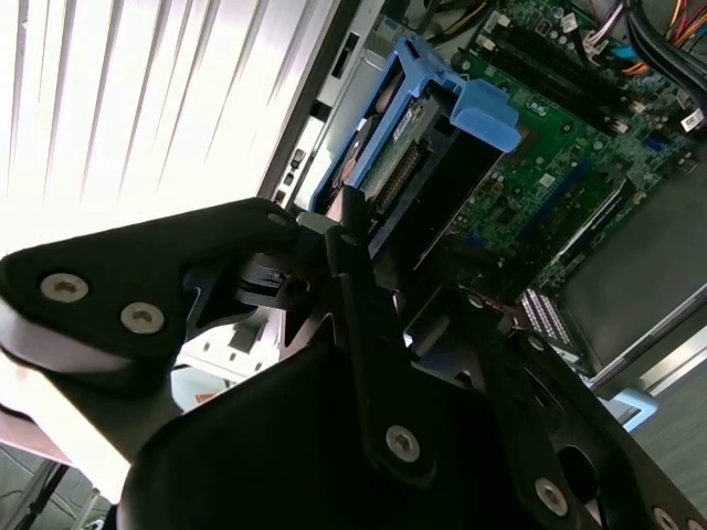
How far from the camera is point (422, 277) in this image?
0.135m

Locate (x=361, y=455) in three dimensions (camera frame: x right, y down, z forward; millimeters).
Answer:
(1, 28, 62)

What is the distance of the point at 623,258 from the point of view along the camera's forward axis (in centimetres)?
44.8

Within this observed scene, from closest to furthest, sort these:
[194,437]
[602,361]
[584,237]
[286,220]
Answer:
[194,437] → [286,220] → [602,361] → [584,237]

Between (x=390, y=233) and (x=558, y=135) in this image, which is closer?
(x=390, y=233)

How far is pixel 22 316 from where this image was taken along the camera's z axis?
6.2 cm

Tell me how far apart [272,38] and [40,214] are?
1.165 feet

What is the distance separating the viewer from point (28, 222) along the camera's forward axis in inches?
20.68

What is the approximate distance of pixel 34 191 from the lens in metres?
0.501

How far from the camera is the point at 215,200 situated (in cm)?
49.6

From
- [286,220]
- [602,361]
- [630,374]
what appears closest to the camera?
[286,220]

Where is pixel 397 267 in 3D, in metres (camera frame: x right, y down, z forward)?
(0.014, 0.002, 0.137)

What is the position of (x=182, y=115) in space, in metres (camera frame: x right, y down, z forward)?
(-0.173, -0.151, 0.445)

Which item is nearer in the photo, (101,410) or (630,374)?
(101,410)

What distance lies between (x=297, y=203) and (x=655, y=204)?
367 mm

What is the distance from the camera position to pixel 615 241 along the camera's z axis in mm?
467

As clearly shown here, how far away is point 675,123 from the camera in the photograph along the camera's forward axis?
1.333 ft

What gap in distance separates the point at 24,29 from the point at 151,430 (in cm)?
50.4

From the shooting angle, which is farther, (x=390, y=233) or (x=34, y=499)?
(x=34, y=499)

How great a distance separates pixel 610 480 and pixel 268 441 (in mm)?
72

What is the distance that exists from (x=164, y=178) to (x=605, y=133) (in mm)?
457

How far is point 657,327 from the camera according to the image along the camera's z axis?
358mm

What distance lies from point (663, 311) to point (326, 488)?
41.9 centimetres
